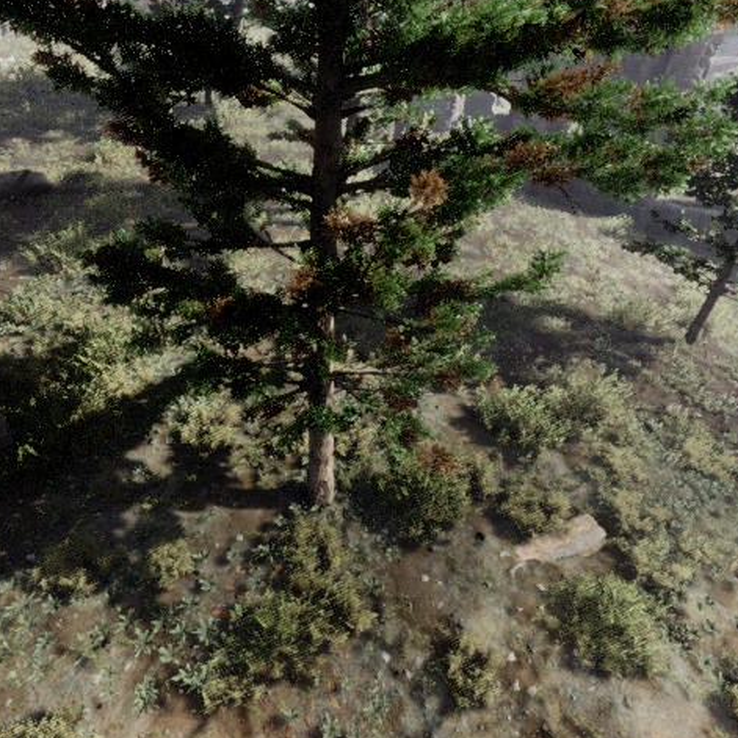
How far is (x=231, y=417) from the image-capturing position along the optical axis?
337 inches

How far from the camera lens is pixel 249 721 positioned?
5.29 metres

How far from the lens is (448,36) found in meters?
4.09

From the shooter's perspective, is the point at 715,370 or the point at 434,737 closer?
the point at 434,737

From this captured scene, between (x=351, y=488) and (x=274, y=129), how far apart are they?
64.8 feet

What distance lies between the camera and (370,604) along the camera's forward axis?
644cm

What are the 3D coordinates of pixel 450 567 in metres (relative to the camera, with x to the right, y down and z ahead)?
(1.13, 2.77, 6.90)

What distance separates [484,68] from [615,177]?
1.69 m

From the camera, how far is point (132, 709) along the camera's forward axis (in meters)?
5.06

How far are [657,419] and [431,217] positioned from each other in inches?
364

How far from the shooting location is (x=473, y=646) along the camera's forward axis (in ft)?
19.8

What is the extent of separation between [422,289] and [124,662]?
5.30 m

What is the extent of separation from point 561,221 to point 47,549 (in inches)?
724

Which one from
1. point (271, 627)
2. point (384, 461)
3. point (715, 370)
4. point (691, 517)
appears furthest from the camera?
point (715, 370)

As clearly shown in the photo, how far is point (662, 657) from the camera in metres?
6.01

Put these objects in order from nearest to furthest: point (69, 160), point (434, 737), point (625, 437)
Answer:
point (434, 737) → point (625, 437) → point (69, 160)

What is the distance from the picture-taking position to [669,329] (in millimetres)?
13493

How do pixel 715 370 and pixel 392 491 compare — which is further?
pixel 715 370

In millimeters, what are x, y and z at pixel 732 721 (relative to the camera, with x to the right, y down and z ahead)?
(4254, 4137, 5845)

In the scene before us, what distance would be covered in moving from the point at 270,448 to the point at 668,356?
974cm

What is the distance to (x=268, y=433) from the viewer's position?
8664mm

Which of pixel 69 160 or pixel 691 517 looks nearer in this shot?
pixel 691 517

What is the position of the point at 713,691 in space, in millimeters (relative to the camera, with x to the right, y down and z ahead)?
(4219, 3962, 6119)
